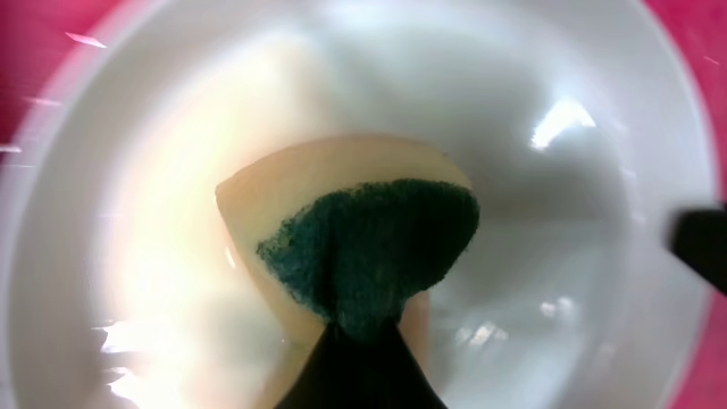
Q1. Find the depth of point [337, 295]. In cm, please. Format: JSON
A1. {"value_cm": 8.4}

Q2. Answer this for the image: point [607, 75] closer to the camera than point [68, 158]? Format: JSON
A2. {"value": false}

Q3. Is point [211, 144] less than 20 centimeters out from the lens? Format: JSON
A3. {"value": true}

